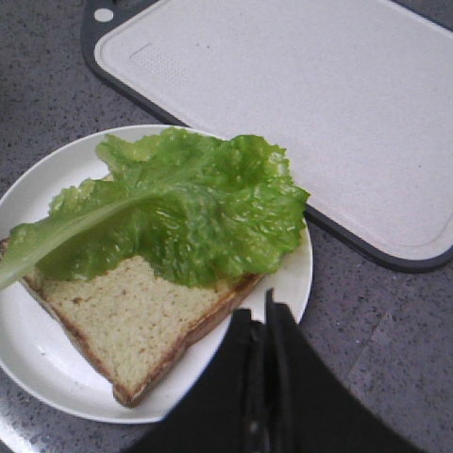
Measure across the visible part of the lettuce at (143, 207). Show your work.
Physical span ≈ 13.9 cm
Opposite edges: (50, 209), (305, 204)
Apparent span = sqrt((305 - 50)^2 + (209 - 204)^2) = 255 px
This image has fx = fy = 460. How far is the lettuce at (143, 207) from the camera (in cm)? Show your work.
Depth = focal length * physical span / apparent span = 460 * 13.9 / 255 = 25.1 cm
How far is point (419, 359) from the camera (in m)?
0.27
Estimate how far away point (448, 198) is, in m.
0.32
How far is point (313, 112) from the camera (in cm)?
35.2
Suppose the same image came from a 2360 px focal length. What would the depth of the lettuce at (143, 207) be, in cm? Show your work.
Depth = focal length * physical span / apparent span = 2360 * 13.9 / 255 = 128.6 cm
